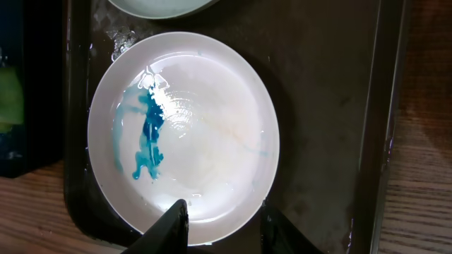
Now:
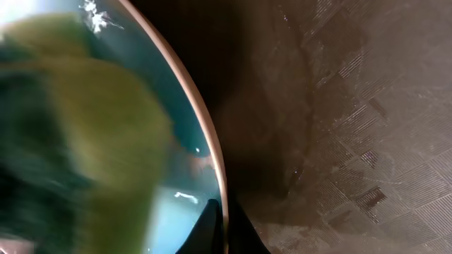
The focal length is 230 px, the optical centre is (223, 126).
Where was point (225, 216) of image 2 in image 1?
on the gripper
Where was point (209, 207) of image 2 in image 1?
on the gripper
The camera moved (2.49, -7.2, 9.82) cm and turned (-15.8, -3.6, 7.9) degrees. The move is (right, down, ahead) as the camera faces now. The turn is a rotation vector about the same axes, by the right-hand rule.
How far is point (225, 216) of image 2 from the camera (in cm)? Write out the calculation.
Match in image 1: it moves with the camera, so can't triangulate
Depth by eye ≈ 8.0 cm
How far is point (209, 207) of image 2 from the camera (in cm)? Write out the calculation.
Match in image 1: it moves with the camera, so can't triangulate
Depth by eye ≈ 8.2 cm
